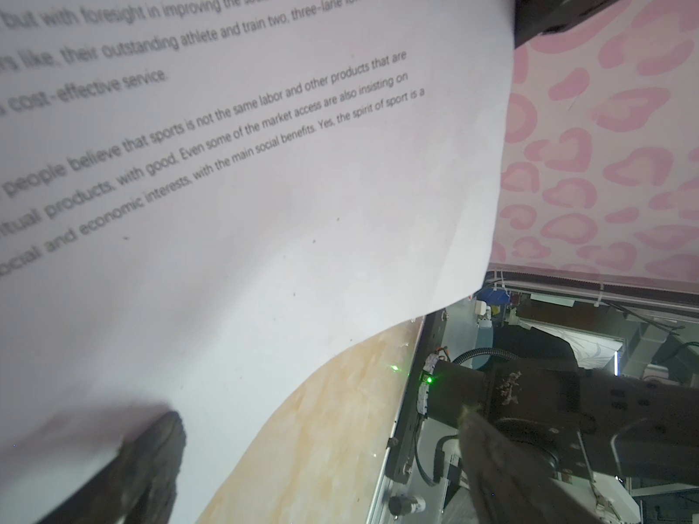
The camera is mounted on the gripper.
Pixel <327, 185> sits 12.1 cm from the camera.
The camera sees pixel <345, 257> at a depth of 14.2 cm.
The distance between the lens and pixel <55, 311> is 5.6 cm.
Along the camera's viewing axis, pixel <230, 487> is 11.0 cm out.
The range from the camera to pixel <26, 395> is 5.3 cm.
The image puts pixel <292, 122> at a depth of 10.3 cm.
